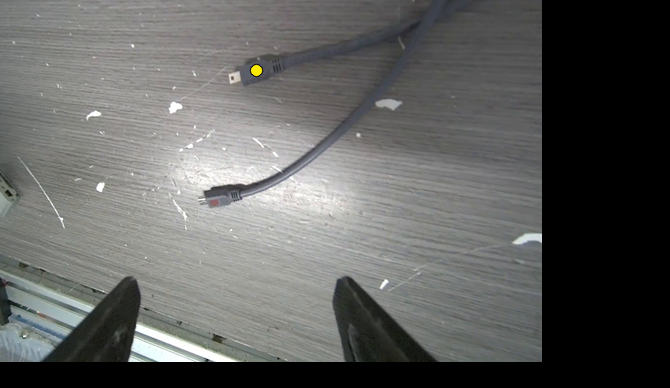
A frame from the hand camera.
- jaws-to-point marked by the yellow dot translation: right by 0.8cm, up by 5.8cm, forward by 9.2cm
